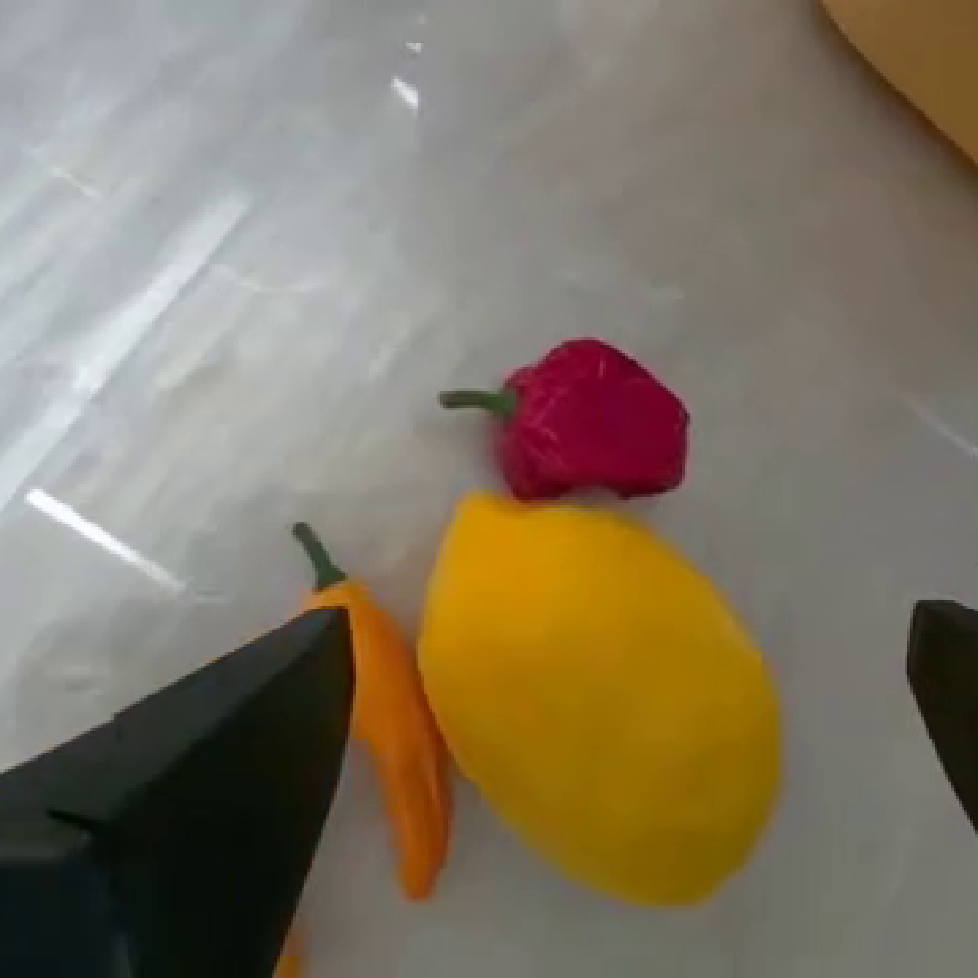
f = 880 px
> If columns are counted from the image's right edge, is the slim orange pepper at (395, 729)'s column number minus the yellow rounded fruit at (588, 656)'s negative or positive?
Positive.
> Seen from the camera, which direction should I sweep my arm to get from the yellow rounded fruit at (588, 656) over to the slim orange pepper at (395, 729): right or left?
Left.
